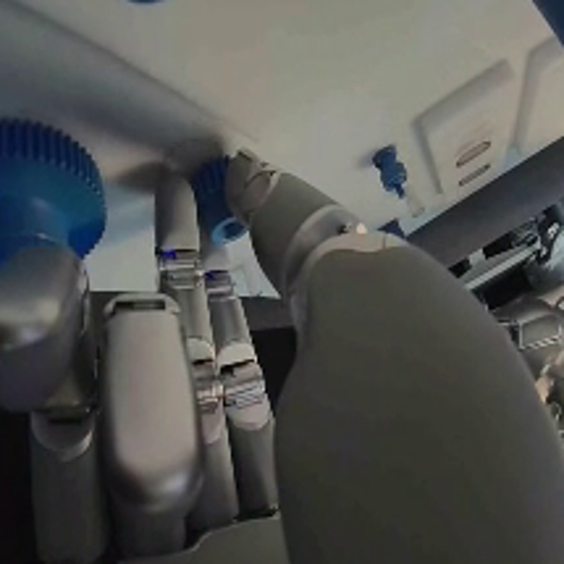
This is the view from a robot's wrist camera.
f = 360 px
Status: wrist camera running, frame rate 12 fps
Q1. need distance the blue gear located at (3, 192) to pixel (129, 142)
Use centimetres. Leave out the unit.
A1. 4.0

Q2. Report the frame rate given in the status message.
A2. The frame rate is 12 fps.

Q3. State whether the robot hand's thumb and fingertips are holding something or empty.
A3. Holding something

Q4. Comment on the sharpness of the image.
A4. The image is somewhat soft and low in resolution.

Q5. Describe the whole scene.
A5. A grey robotic hand with jointed fingers reaches toward a pale surface and grips a small blue ridged part. A larger blue toothed part is at the left, and another small blue piece is on the surface to the right. Dark, cluttered equipment is visible at the right edge.

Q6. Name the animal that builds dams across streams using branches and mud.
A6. The beaver

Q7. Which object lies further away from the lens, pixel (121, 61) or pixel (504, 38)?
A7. pixel (504, 38)

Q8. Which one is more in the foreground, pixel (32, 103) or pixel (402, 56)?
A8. pixel (32, 103)

